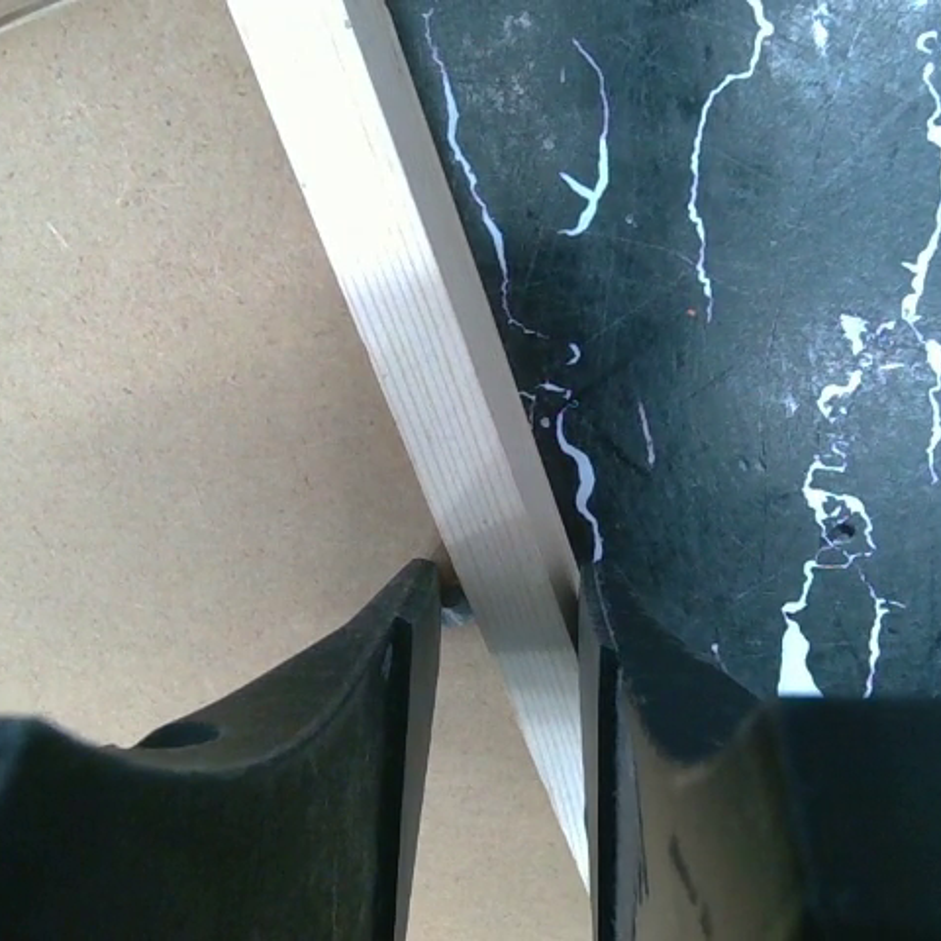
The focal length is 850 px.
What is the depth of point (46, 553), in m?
0.163
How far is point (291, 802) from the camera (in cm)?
5.8
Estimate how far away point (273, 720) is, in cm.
7.8
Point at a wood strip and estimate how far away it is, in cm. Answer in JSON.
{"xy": [322, 48], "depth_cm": 11.5}
